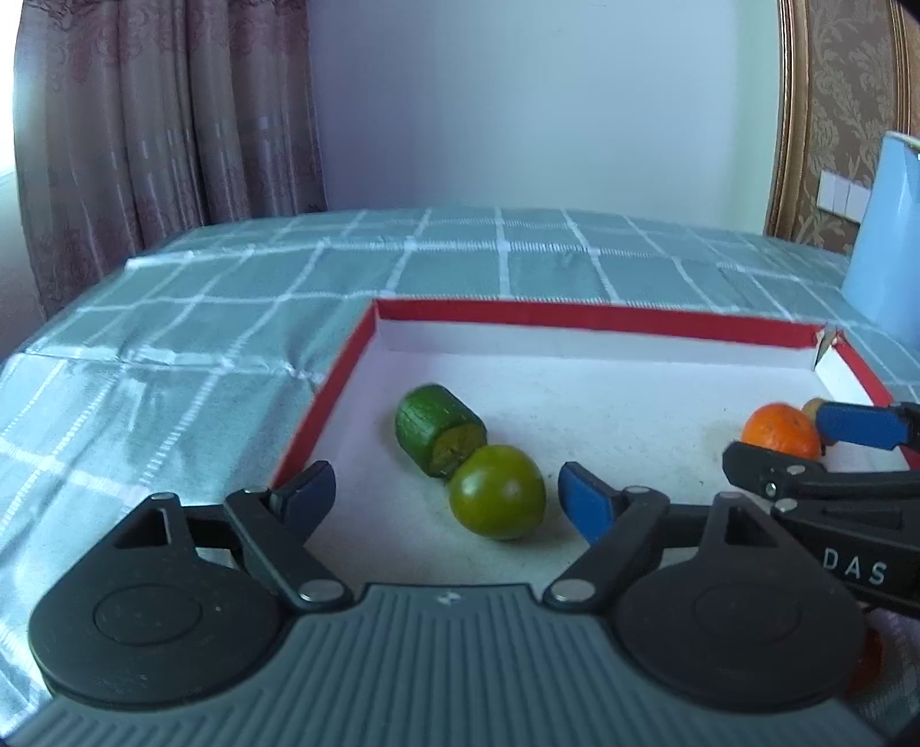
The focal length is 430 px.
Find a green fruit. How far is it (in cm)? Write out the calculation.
Location: (496, 491)
Edges: (448, 492), (545, 492)
Apparent size = 545 - 448 = 97 px
Real size ~ 3.4 cm
Depth = focal length * real size / apparent size = 430 * 3.4 / 97 = 15.1 cm
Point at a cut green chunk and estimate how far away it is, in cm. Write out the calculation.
Location: (439, 431)
Edges: (408, 454), (463, 403)
Apparent size = sqrt((463 - 408)**2 + (454 - 403)**2) = 75 px
Real size ~ 3.1 cm
Depth = focal length * real size / apparent size = 430 * 3.1 / 75 = 17.8 cm
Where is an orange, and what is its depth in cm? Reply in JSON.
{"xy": [777, 426], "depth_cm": 15.2}
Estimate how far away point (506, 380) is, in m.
0.233
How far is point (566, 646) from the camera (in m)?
0.048
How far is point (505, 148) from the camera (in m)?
0.988
